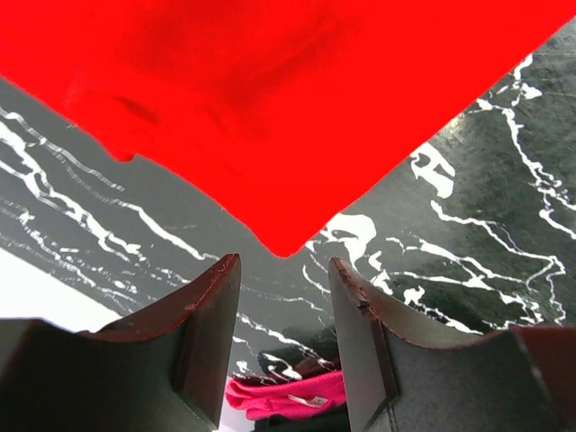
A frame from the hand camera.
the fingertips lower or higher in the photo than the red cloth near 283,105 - lower
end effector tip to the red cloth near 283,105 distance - 6.5 centimeters
